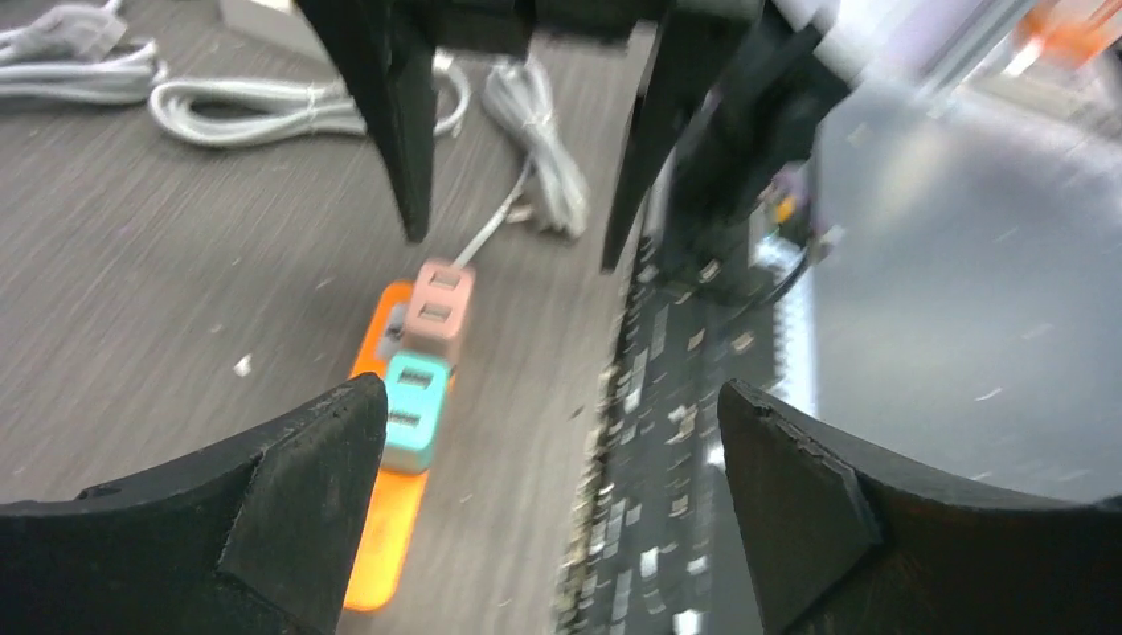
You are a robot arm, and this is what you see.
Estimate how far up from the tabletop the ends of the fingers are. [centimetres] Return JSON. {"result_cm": 16.5}
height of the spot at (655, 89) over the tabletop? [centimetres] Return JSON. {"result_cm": 19.7}
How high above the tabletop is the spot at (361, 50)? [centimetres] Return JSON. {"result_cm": 18.5}
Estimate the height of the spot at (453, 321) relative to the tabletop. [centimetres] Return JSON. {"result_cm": 7.5}
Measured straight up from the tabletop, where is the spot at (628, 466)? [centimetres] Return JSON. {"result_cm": 0.0}
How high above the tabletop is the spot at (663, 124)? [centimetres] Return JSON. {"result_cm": 18.6}
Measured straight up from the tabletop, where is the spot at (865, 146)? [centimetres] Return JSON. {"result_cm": 0.0}
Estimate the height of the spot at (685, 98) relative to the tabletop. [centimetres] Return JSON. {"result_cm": 19.8}
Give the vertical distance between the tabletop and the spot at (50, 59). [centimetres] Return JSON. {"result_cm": 2.2}
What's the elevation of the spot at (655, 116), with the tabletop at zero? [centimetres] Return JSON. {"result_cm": 18.8}
